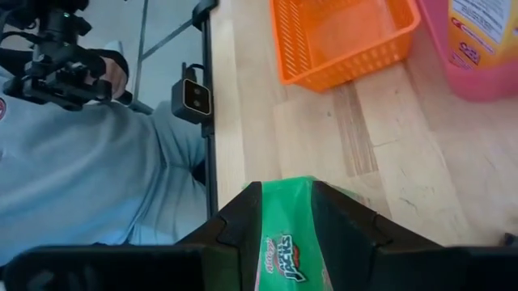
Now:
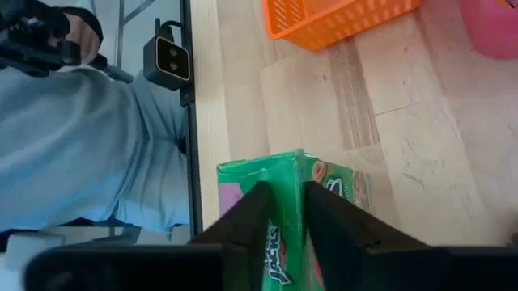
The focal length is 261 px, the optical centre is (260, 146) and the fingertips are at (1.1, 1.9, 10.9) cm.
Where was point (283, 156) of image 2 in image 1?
[294, 179]
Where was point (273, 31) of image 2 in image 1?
[285, 78]
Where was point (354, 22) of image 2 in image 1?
[352, 69]
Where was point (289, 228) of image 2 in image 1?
[301, 236]
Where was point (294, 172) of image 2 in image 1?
[306, 192]
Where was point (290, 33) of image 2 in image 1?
[299, 79]
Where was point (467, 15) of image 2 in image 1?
[444, 66]
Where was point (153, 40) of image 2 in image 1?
[180, 81]
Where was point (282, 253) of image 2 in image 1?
[295, 257]
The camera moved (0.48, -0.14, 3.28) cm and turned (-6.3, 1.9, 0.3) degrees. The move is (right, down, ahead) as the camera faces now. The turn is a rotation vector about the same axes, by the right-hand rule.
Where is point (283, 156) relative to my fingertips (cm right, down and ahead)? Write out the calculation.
In image 1: (294, 179)
Lens distortion: small
Without the rotation = (294, 179) rotated by (6.3, -1.9, -0.3) degrees = (285, 150)
Parallax in y = 150 - 156 = -6 px, too small to triangulate
Depth by eye ≈ 9.6 cm
Right of the camera = (x - centre x) × depth / focal length = (283 - 260) × 9.6 / 261 = 0.8 cm
Down from the camera = (y - centre y) × depth / focal length = (156 - 146) × 9.6 / 261 = 0.4 cm
Offset = (right, down, depth) - fingertips = (0.8, 0.4, 9.6) - (1.1, 1.9, 10.9) = (-0.3, -1.5, -1.3) cm
Between the fingers? no
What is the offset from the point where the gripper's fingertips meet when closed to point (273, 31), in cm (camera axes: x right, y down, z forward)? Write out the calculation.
In image 1: (285, 78)
Lens distortion: small
Without the rotation = (285, 78) rotated by (6.3, -1.9, -0.3) degrees = (277, 46)
Parallax in y = 46 - 31 = 15 px
Pixels from centre = 46 - 146 = -100 px
Depth = (focal length × move down - pixels from centre × move ahead) / parallax = (261 × (-0.14) - (-100) × 3.28) / 15 = (-36.54 - (-328)) / 15 = 291.46 / 15 = 19.4 cm
Right of the camera = (x - centre x) × depth / focal length = (273 - 260) × 19.4 / 261 = 1.0 cm
Down from the camera = (y - centre y) × depth / focal length = (31 - 146) × 19.4 / 261 = -8.5 cm
Offset = (right, down, depth) - fingertips = (1.0, -8.5, 19.4) - (1.1, 1.9, 10.9) = (-0.1, -10.4, 8.5) cm
Between the fingers? no
